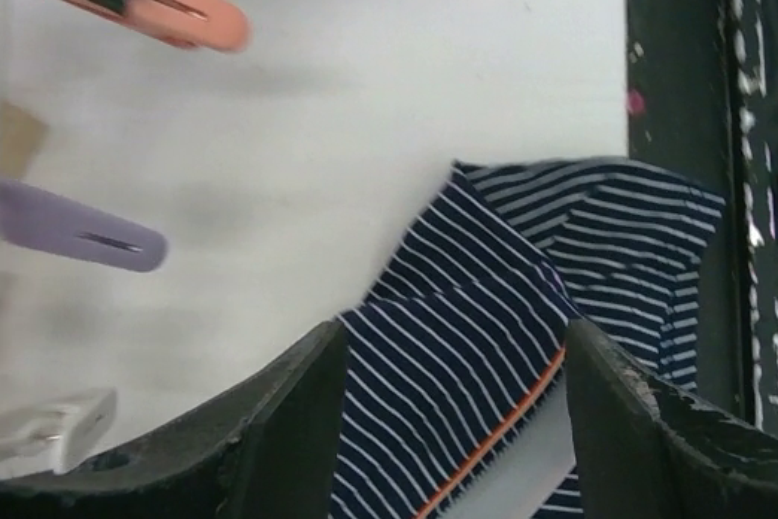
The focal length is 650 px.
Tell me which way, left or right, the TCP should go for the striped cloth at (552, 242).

right

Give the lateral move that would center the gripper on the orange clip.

left by 0.077 meters

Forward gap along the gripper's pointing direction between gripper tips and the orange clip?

0.082 meters

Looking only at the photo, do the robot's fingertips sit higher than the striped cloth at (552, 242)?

no

